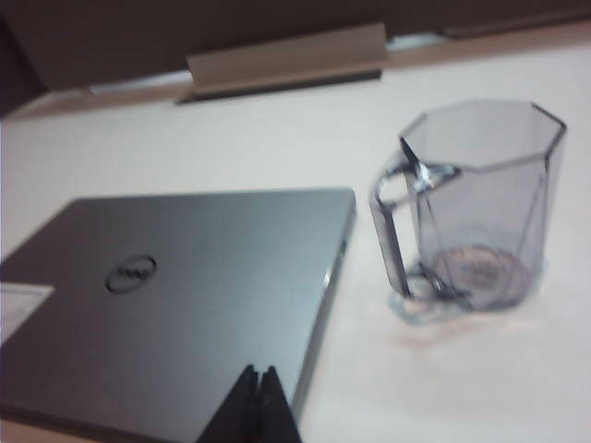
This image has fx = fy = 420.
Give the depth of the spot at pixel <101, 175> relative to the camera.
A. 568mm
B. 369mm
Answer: A
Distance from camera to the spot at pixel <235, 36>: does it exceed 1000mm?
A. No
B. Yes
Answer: A
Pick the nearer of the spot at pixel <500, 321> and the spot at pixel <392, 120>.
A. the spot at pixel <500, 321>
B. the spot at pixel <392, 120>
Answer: A
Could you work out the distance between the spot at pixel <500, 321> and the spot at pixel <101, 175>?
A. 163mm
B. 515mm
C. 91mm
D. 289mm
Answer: B
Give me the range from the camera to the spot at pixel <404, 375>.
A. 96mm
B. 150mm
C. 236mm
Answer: C
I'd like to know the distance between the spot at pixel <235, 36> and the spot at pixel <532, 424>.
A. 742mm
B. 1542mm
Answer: A
